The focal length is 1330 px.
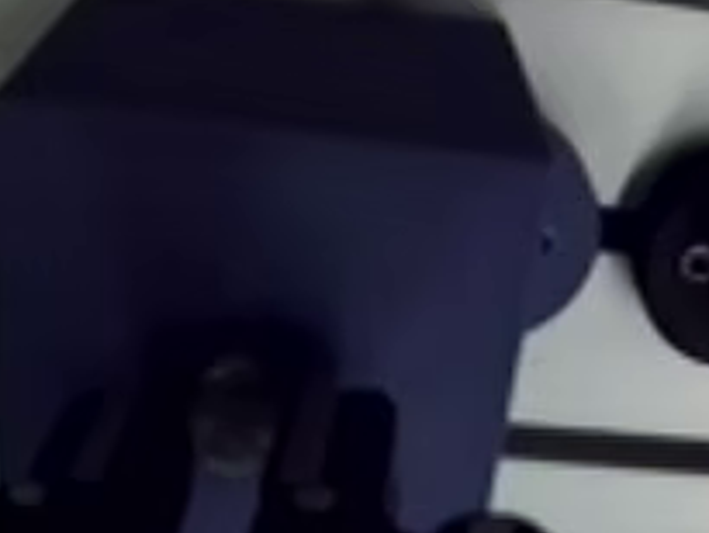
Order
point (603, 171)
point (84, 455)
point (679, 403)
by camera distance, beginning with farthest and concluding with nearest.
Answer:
point (679, 403)
point (603, 171)
point (84, 455)

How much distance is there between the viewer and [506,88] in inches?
7.75

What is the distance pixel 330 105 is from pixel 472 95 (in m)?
0.024

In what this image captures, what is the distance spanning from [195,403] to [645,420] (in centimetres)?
12.7

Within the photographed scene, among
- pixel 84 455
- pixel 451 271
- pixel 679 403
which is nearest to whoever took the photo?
pixel 84 455

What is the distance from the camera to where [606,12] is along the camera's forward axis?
0.763ft

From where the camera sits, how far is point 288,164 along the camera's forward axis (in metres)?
0.169

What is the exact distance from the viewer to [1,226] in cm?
17.3

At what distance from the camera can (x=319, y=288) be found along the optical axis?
0.578 feet

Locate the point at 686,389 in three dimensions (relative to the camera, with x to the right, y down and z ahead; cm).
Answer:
(6.8, 2.5, 26.7)

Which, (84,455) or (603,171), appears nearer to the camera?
(84,455)

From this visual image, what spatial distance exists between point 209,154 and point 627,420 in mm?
134

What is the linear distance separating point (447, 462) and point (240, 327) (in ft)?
0.117

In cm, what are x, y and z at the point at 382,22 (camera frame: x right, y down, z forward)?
(0.4, -4.1, 22.2)

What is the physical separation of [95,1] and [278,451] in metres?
0.094

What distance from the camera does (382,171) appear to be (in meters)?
0.170

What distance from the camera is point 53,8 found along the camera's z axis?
0.234 meters

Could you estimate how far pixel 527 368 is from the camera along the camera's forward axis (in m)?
0.266

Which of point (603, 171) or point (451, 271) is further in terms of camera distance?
point (603, 171)

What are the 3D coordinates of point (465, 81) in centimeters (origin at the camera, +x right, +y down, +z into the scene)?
(1.6, -2.8, 19.6)

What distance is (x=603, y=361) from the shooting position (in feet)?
0.867
